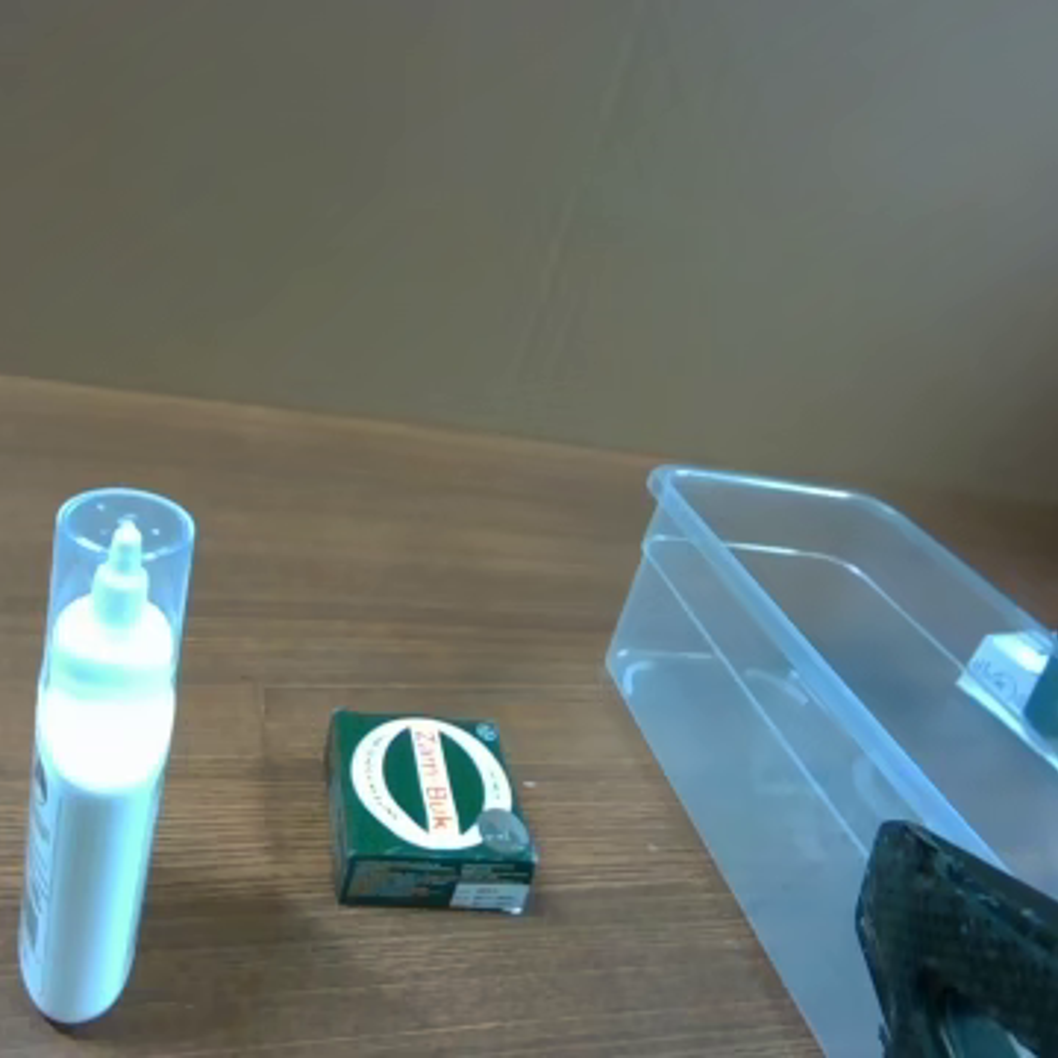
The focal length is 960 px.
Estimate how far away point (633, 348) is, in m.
0.648
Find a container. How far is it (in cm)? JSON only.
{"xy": [774, 762], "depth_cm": 32.4}
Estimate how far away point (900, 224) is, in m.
0.638
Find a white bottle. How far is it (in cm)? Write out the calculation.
Location: (127, 530)
Opposite edges: (35, 749), (163, 763)
Size in the image = sqrt((163 - 35)^2 + (763 - 749)^2) = 129 px
Real size: about 2.8 cm
Distance from the camera = focal length * real size / size in the image = 960 * 2.8 / 129 = 20.8 cm
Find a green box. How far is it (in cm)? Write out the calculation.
Location: (436, 850)
Opposite edges: (329, 806), (520, 817)
Size in the image = sqrt((520 - 329)^2 + (817 - 806)^2) = 191 px
Real size: about 6.3 cm
Distance from the camera = focal length * real size / size in the image = 960 * 6.3 / 191 = 31.7 cm
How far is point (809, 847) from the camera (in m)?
0.305
